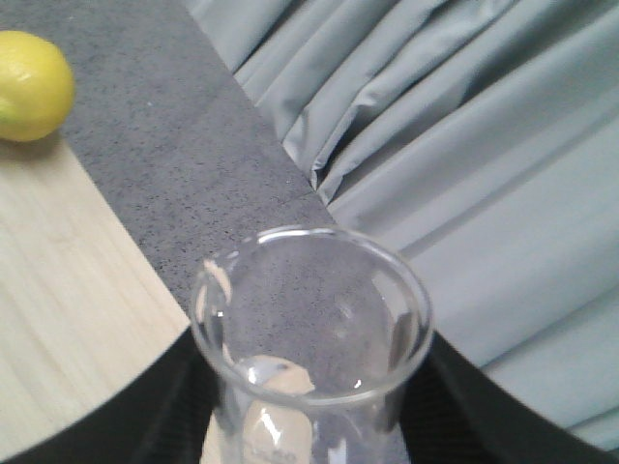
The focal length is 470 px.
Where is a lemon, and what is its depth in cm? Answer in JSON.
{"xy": [37, 87], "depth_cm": 28.7}
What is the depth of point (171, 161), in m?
0.471
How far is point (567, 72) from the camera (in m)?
0.501
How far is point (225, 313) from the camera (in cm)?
10.6
